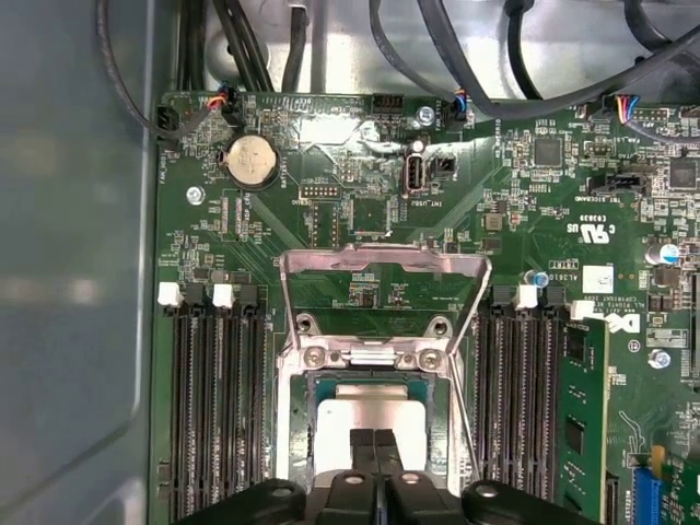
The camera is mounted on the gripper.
Estimate depth: the spot at pixel (675, 307). Reply in plain English.
About 7.1 inches.
Estimate, in the real 3D scene, the distance from the spot at pixel (356, 378) to the spot at pixel (303, 207). Reply in plain English.
It comes to 2.9 inches.
Where along the depth axis is the spot at pixel (139, 381), counting from the camera? Reply in plain English.
Roughly 6.7 inches from the viewpoint.
Please tell me the depth of the spot at pixel (303, 207) as seen from the camera. Reply in plain English.
Close to 7.1 inches.
